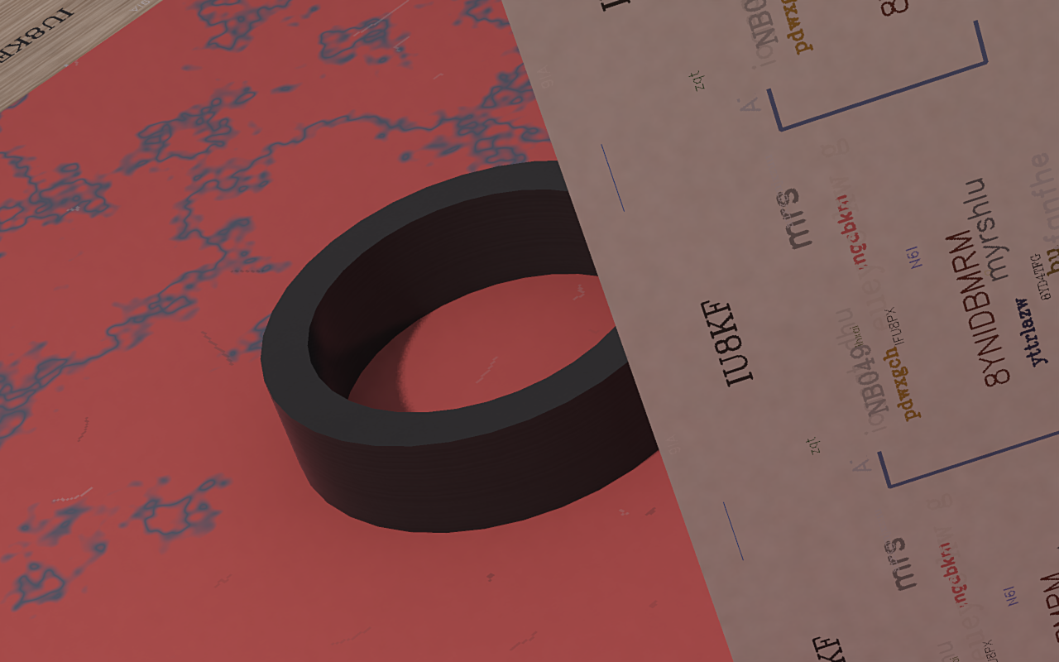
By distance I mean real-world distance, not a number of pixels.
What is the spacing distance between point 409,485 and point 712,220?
35.6cm

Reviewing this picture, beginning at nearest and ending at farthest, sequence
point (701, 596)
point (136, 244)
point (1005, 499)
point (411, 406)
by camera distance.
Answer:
point (1005, 499), point (701, 596), point (411, 406), point (136, 244)

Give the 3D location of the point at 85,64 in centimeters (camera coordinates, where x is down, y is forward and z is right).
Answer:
(-7.0, 95.4, -11.8)

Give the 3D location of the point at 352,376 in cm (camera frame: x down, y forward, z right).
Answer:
(1.0, 80.2, -4.0)

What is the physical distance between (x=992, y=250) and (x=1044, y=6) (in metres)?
0.03

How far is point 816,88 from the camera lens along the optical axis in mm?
388

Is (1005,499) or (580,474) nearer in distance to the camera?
(1005,499)

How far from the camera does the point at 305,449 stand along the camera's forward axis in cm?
76.3

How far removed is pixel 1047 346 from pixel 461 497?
13.48 inches

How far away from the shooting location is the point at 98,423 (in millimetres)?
821

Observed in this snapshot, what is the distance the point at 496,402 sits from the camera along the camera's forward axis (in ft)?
2.43

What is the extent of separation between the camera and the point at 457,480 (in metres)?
0.74

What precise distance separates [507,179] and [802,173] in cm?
41.4

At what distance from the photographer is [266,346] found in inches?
30.78

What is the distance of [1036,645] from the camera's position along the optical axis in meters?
0.44

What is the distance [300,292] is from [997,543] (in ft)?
1.26

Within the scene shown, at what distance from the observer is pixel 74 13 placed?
2.69 meters

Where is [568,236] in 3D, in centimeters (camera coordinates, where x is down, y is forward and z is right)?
(-2.1, 80.5, 0.9)

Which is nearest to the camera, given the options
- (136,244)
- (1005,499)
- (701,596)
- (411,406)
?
(1005,499)

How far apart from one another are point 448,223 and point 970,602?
387 mm

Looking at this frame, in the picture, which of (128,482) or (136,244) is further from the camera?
(136,244)

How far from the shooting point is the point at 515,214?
806 mm
